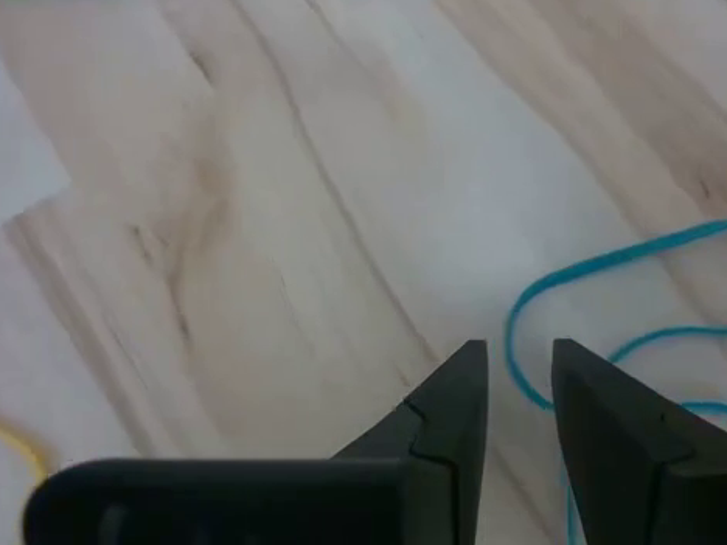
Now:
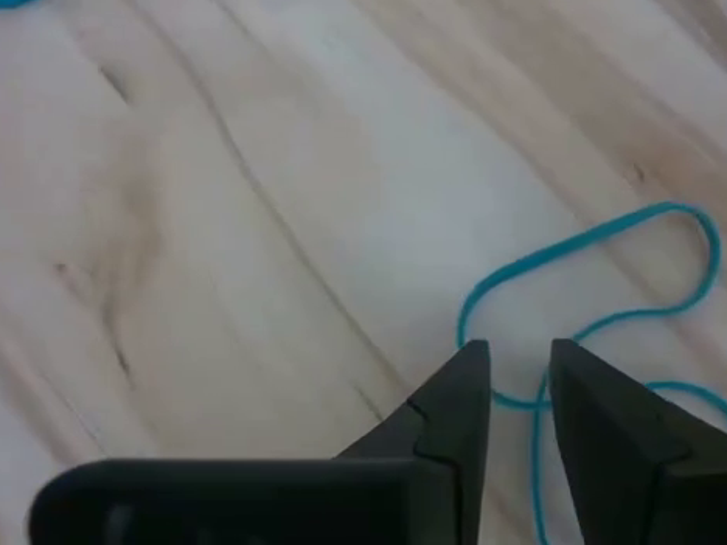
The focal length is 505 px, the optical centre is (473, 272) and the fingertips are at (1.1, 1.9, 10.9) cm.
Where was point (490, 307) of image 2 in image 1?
[540, 309]
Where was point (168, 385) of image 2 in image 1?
[222, 353]
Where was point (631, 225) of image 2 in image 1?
[691, 240]
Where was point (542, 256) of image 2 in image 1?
[598, 264]
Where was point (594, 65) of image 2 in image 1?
[668, 78]
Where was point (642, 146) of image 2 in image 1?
[710, 163]
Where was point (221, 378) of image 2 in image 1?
[271, 352]
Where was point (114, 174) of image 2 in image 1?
[190, 152]
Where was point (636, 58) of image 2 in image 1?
[712, 73]
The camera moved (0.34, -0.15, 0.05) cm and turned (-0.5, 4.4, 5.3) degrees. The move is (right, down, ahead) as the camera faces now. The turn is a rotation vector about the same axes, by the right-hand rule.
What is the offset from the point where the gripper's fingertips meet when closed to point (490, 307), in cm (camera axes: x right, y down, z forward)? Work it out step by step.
Match in image 1: (540, 309)
Lens distortion: small
Without the rotation = (540, 309) rotated by (0.5, -4.4, -5.3) degrees = (504, 300)
Shift in x = 504 - 490 = 14 px
Pixels from centre = 504 - 473 = 31 px
Depth = (focal length · move right - pixels from centre · move ahead) / shift = (505 · 0.34 - 31 · 0.05) / 14 = (171.7 - 1.55) / 14 = 170.15 / 14 = 12.2 cm
Right of the camera = (x - centre x) · depth / focal length = (490 - 473) · 12.2 / 505 = 0.4 cm
Down from the camera = (y - centre y) · depth / focal length = (307 - 272) · 12.2 / 505 = 0.8 cm
From the fingertips = (right, down, depth) - fingertips = (0.4, 0.8, 12.2) - (1.1, 1.9, 10.9) = (-0.7, -1.1, 1.3) cm
Is that point where the fingertips would close? maybe
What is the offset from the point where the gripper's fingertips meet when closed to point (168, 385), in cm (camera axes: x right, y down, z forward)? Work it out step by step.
Match in image 1: (222, 353)
Lens distortion: small, but the shift is too small to rely on once the turn is undone
Estimated depth ≈ 12.2 cm
Right of the camera = (x - centre x) · depth / focal length = (168 - 473) · 12.2 / 505 = -7.4 cm
Down from the camera = (y - centre y) · depth / focal length = (385 - 272) · 12.2 / 505 = 2.7 cm
From the fingertips = (right, down, depth) - fingertips = (-7.4, 2.7, 12.2) - (1.1, 1.9, 10.9) = (-8.5, 0.8, 1.3) cm
Is that point where the fingertips would close? no
